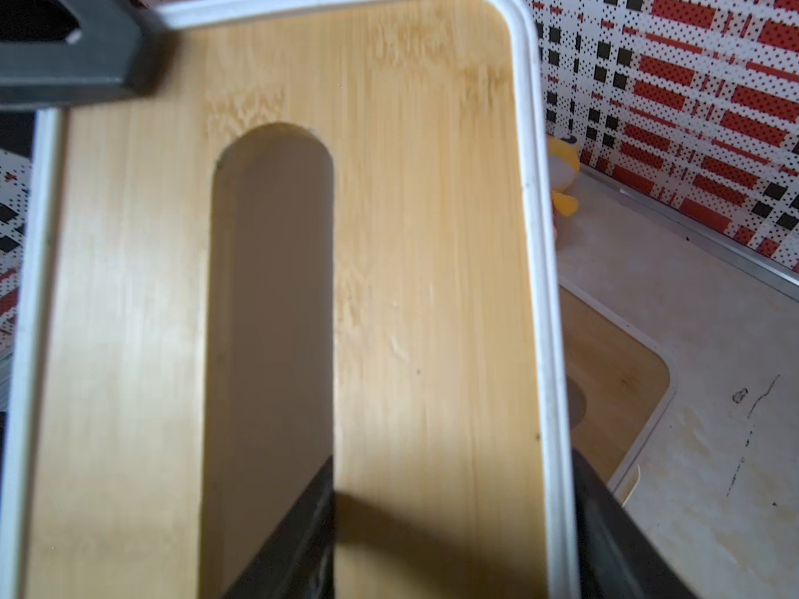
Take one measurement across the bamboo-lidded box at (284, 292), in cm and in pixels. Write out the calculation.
True size ≈ 12.3 cm
Opposite edges: (21, 296), (555, 288)
Apparent size = sqrt((555 - 21)^2 + (296 - 288)^2) = 534 px
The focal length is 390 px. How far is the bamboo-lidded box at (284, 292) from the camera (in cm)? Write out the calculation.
Depth = focal length * true size / apparent size = 390 * 12.3 / 534 = 9.0 cm
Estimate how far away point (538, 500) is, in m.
0.08
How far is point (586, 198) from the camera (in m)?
0.61
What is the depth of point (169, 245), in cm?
9.1
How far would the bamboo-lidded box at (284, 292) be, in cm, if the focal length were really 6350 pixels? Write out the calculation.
Depth = focal length * true size / apparent size = 6350 * 12.3 / 534 = 146.3 cm
